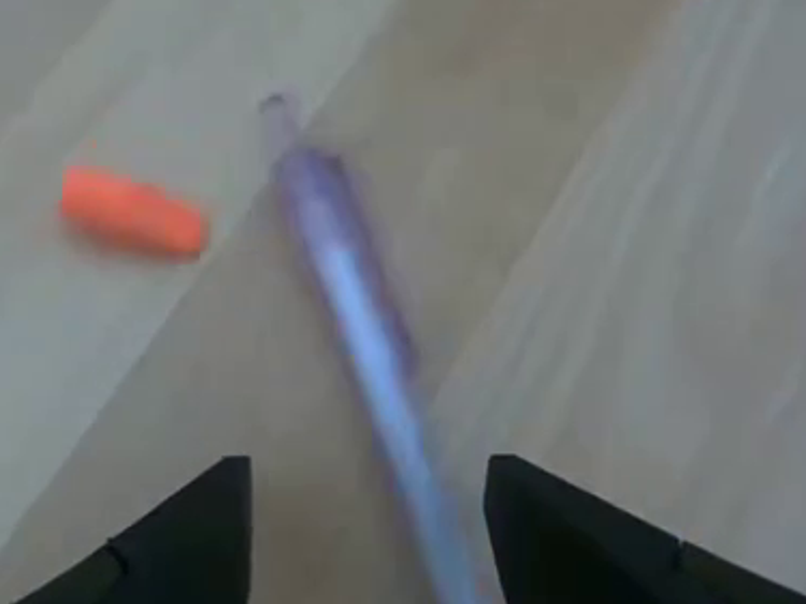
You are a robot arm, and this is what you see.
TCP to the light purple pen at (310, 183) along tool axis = 0.036 meters
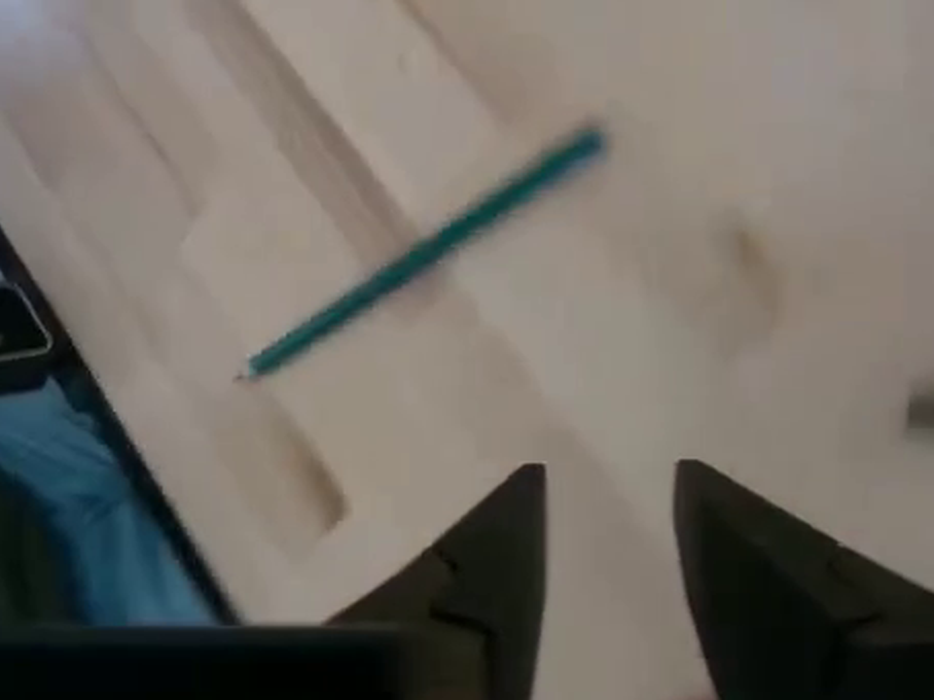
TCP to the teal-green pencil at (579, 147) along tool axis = 0.104 meters
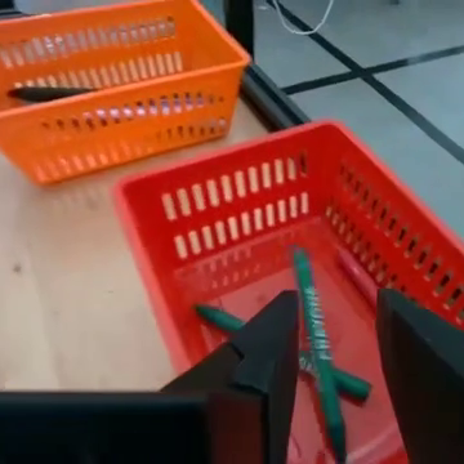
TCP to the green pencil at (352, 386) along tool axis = 0.045 meters
